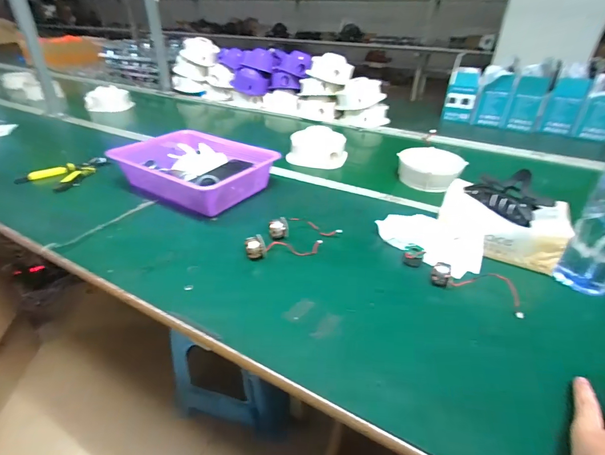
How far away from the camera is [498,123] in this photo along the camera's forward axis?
1.054 metres

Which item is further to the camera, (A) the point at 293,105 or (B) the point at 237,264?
(A) the point at 293,105

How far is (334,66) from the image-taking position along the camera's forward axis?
103.4 cm

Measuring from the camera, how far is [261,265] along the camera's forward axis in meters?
0.466

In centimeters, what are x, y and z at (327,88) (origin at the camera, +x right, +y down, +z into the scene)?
(8.1, -45.3, 107.8)

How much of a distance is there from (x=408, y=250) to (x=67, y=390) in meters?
1.136

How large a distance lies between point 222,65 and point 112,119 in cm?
46.4

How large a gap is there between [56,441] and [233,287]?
3.172ft

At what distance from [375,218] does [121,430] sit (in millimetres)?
1004

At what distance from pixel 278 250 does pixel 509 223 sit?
321 mm

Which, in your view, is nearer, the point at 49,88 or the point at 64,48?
the point at 49,88

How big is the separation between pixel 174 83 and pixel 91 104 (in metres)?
0.334

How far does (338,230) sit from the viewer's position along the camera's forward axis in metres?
0.512

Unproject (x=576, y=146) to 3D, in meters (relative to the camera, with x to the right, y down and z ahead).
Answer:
(0.771, -0.227, 0.929)

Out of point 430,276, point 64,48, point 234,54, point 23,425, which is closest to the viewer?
point 430,276

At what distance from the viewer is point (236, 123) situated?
4.119 ft

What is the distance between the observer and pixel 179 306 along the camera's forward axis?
41.2 cm

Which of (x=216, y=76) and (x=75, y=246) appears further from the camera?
(x=216, y=76)

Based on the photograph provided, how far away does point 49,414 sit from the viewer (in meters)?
0.983

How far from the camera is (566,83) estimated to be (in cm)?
96.1

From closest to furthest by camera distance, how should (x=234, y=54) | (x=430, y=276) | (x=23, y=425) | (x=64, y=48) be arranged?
(x=430, y=276) → (x=23, y=425) → (x=234, y=54) → (x=64, y=48)

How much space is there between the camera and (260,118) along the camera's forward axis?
1226mm

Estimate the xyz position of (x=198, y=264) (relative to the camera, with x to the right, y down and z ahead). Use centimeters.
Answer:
(-14.1, 5.1, 44.9)
